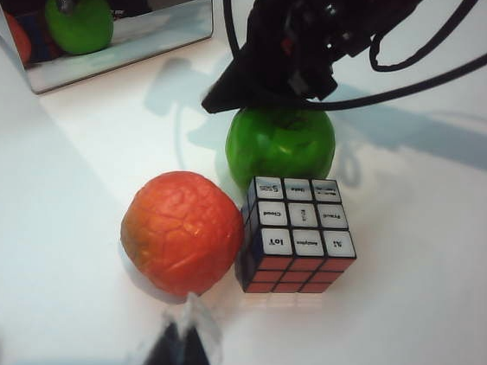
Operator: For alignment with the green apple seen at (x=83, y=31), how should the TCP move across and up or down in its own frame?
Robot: left: 0.108 meters / up: 0.030 meters
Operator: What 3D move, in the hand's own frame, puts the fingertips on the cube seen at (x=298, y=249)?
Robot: right: 0.054 meters / down: 0.064 meters / forward: 0.115 meters
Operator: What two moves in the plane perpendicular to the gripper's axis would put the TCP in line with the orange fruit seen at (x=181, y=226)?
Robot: left: 0.012 meters / down: 0.043 meters
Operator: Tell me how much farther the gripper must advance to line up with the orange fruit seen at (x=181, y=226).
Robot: 0.109 meters
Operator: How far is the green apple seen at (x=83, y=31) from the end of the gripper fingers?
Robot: 0.311 meters
